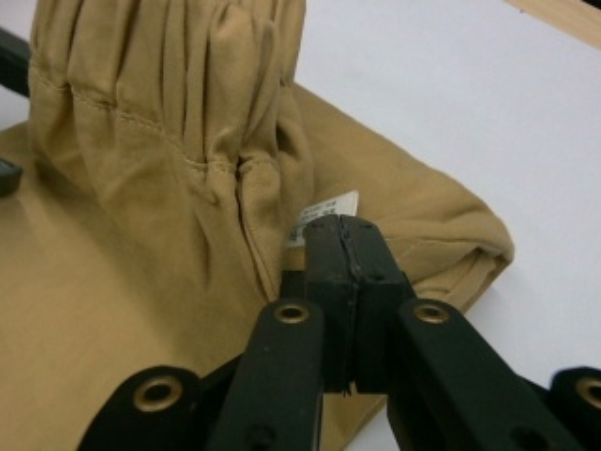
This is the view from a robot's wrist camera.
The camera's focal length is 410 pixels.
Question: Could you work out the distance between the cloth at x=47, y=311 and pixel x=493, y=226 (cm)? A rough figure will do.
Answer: 16

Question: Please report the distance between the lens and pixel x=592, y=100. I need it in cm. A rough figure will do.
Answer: 22

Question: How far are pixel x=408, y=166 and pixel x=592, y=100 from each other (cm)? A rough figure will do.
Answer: 14

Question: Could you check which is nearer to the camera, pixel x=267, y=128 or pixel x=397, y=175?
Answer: pixel x=267, y=128

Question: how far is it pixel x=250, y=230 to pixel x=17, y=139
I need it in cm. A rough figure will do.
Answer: 14

